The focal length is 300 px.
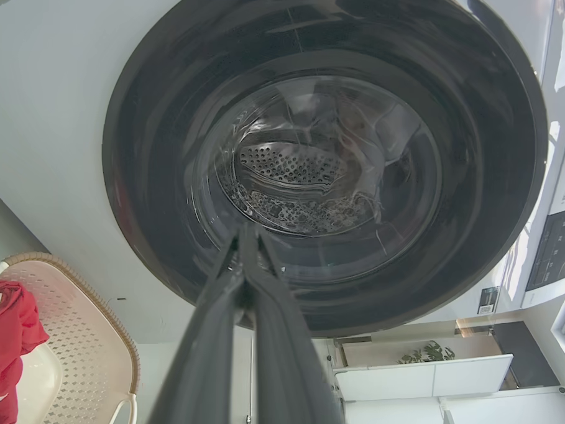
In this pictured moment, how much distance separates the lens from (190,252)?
0.413m

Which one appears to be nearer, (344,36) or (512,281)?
(344,36)

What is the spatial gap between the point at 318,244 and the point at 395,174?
15.4 cm

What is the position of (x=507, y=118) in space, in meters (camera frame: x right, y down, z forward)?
(0.209, -0.087, 0.307)

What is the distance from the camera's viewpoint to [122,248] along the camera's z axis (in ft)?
1.445

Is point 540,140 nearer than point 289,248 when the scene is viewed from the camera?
Yes

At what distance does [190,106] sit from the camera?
1.030 feet

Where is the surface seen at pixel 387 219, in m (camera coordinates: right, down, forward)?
(0.140, 0.011, 0.428)

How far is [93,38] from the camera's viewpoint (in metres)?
0.288

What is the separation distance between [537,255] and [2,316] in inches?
28.66

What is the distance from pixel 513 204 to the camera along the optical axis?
13.68 inches

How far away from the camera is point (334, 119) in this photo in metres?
0.355

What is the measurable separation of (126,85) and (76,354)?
433mm

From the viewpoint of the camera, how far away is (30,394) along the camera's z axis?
1.346ft

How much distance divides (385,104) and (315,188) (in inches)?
5.56

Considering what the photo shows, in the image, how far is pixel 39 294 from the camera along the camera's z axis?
376 mm

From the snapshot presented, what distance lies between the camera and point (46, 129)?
33.7 cm

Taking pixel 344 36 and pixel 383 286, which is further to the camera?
pixel 383 286

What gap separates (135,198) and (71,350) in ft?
1.010

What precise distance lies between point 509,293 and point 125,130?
1.943 feet

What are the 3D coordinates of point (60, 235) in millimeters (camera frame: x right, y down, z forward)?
(-347, 36, 433)
